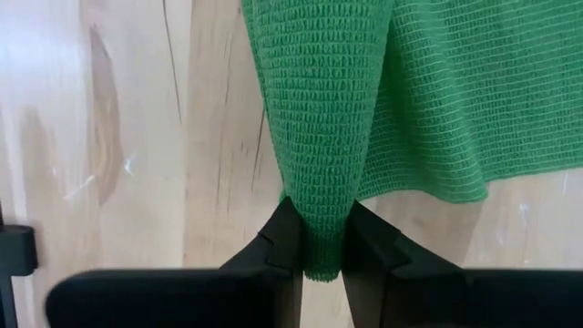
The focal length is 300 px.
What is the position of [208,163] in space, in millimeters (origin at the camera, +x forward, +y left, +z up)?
(139, 39, 0)

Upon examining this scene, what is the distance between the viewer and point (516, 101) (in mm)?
108

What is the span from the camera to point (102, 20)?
127mm

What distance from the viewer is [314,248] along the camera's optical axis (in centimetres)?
8.8

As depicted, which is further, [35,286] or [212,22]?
[35,286]

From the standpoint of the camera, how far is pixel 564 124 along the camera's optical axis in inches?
4.30

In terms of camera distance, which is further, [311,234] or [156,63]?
[156,63]

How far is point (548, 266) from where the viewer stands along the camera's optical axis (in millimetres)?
131

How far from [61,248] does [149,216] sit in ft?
0.201

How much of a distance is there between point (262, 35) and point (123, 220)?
0.124 metres

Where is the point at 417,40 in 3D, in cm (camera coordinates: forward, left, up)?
(9.9, -4.3, 4.1)

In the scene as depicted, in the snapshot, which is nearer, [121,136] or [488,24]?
[488,24]

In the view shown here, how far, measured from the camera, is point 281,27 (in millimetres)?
81

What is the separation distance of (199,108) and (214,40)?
0.098ft

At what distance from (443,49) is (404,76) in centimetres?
1.6

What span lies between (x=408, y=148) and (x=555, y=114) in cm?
5.4

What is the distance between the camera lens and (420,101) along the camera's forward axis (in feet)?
0.341

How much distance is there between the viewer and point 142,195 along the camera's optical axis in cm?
14.8

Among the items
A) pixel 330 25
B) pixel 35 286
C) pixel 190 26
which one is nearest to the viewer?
pixel 330 25

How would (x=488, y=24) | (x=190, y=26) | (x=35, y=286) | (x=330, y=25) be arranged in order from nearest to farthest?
(x=330, y=25) < (x=488, y=24) < (x=190, y=26) < (x=35, y=286)

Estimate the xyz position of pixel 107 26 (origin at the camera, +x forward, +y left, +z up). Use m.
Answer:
(0.127, 0.080, 0.059)

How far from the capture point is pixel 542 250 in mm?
129

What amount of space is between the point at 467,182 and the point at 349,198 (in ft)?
0.182
